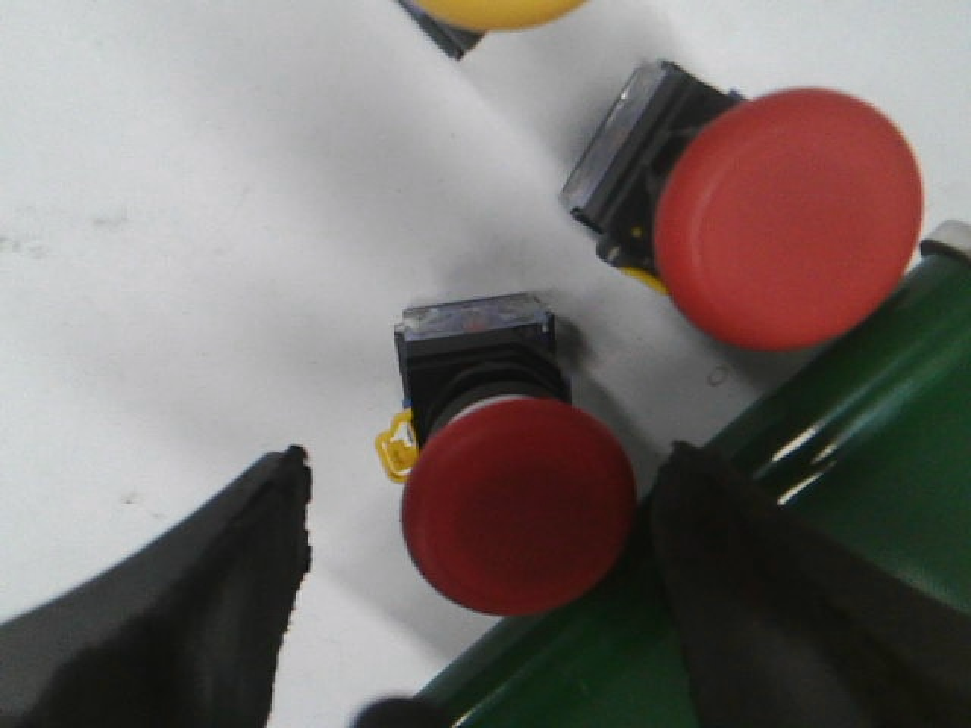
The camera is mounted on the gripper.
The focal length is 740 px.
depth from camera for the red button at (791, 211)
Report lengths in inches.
~4 in.
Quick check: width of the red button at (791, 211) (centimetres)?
~4 cm.
